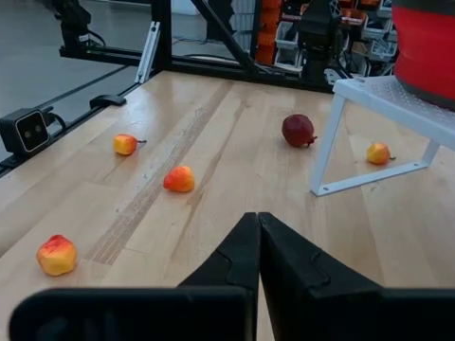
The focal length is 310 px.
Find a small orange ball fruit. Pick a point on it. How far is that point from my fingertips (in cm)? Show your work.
Where the fingertips would meet: at (255, 225), depth ≈ 10.9 cm
Small orange ball fruit: at (57, 252), depth ≈ 24.1 cm
Ahead = object depth - fingertip depth = 24.1 - 10.9 = 13.2 cm
Right of the fingertips ≈ -14.4 cm
Down from the fingertips ≈ 4.4 cm
Straight-line distance = √(ahead² + right² + down²) = √(13.2² + (-14.4)² + 4.4²) = 20.0 cm
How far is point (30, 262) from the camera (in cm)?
25.8
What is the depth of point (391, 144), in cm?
49.9
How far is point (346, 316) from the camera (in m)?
0.042
